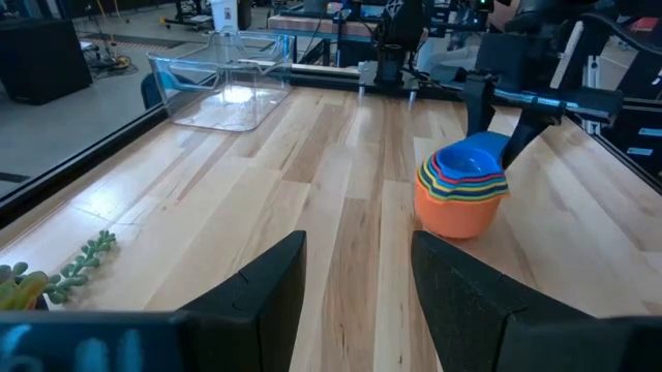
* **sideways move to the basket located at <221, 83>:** 17.4 centimeters to the left.
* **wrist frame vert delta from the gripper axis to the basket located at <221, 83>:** 3.4 centimeters up.
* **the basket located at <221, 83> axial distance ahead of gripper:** 41.2 centimeters.
